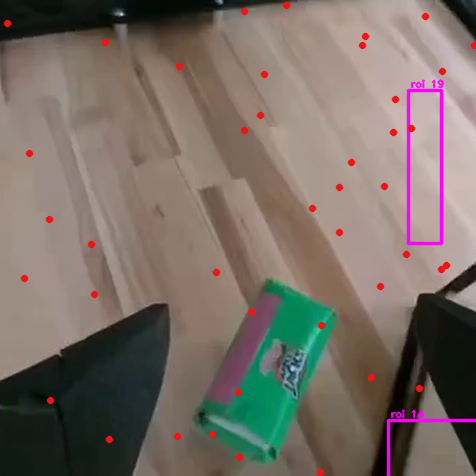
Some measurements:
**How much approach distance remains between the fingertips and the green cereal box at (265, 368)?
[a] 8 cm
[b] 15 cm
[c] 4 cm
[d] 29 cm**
a

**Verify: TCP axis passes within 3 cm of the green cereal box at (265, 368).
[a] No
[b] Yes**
a

